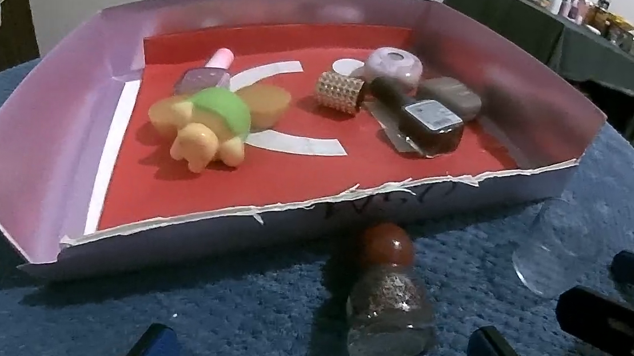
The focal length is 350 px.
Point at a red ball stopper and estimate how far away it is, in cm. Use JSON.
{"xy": [387, 246], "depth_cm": 13.3}
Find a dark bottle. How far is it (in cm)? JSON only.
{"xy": [427, 124], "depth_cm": 20.0}
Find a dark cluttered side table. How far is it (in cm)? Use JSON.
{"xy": [582, 41], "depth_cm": 86.7}
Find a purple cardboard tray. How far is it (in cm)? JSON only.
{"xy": [39, 138], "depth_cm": 13.3}
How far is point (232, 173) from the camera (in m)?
0.181
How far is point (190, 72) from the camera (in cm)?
22.1
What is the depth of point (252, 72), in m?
0.263
